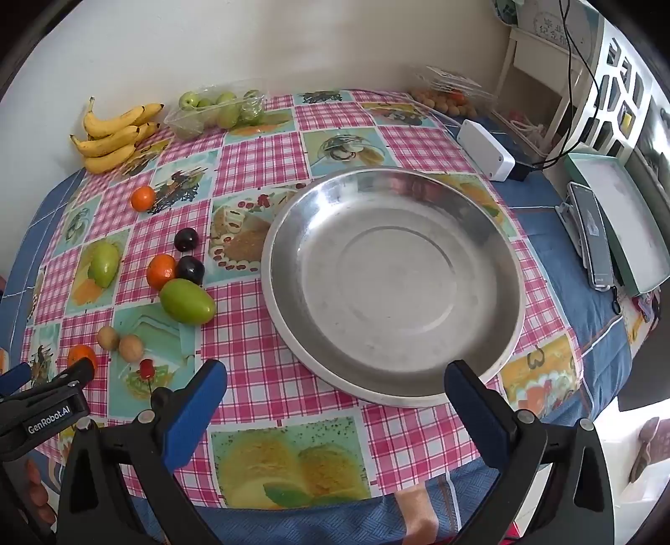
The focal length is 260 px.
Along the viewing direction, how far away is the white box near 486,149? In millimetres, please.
292 millimetres
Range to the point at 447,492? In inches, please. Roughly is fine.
5 inches
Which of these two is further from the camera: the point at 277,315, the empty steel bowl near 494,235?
The empty steel bowl near 494,235
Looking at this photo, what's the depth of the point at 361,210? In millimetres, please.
261 millimetres
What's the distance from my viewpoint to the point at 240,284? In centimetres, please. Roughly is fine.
22 centimetres
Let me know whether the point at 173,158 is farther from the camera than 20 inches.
No
